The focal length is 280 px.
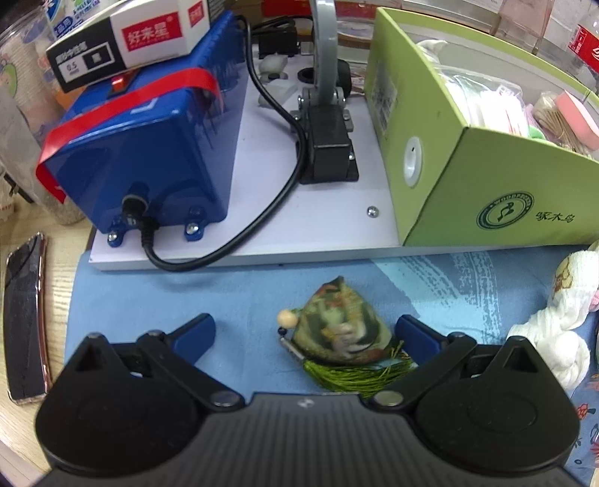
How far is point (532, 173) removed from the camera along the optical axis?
93 mm

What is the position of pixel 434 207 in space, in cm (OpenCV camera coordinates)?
(5.9, -2.0, 12.0)

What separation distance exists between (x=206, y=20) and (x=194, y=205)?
12.4cm

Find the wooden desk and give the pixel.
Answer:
(64,262)

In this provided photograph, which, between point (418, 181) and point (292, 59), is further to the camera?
point (292, 59)

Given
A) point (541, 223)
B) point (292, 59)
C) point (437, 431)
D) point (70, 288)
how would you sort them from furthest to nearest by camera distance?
point (292, 59)
point (70, 288)
point (541, 223)
point (437, 431)

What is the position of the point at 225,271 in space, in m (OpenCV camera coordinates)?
(-0.050, 0.014, 0.165)

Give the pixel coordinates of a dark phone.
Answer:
(24, 318)

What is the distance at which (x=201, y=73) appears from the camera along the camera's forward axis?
4.34 inches

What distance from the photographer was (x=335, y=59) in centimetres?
13.9

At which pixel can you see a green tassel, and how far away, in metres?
[355,376], 0.128 metres

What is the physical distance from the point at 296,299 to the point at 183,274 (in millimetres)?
74

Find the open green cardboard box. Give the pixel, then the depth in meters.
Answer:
[468, 180], 0.101 meters

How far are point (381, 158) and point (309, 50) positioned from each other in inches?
7.34

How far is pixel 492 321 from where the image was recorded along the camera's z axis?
15.0cm

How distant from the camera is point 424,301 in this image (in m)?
0.16

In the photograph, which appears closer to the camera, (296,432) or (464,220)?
(296,432)

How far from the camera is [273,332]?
150 millimetres

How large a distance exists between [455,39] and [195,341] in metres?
0.28

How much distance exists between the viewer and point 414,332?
11.6 cm

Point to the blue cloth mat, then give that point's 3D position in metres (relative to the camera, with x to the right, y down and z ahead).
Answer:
(243, 292), at (-0.038, 0.025, 0.160)

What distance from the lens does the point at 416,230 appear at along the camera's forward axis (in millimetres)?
138
